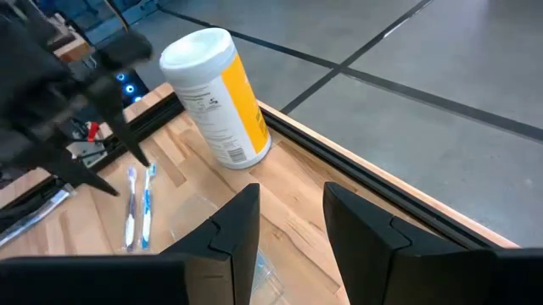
* **depth of the yellow label located at 243,99:** 0.4 metres
* **closest to lens, the spot at pixel 442,171 or the spot at pixel 480,19:** The spot at pixel 442,171
* **greater camera distance (the spot at pixel 411,147, the spot at pixel 273,180):** The spot at pixel 411,147
* **the spot at pixel 300,36 z-depth:** 2.5 metres
* **the spot at pixel 510,230 z distance from camera:** 1.1 metres
